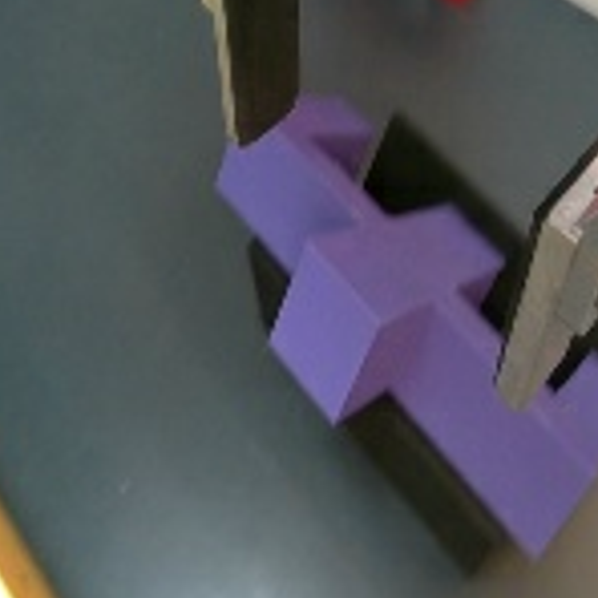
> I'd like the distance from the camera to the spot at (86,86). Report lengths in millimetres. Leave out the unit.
347
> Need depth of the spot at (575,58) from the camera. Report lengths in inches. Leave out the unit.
13.1
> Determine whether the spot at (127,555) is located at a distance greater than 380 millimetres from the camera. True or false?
False.
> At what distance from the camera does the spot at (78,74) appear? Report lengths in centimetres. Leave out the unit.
35.1
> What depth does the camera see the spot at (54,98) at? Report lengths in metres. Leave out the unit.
0.345
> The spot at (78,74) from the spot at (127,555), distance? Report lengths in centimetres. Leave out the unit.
20.0
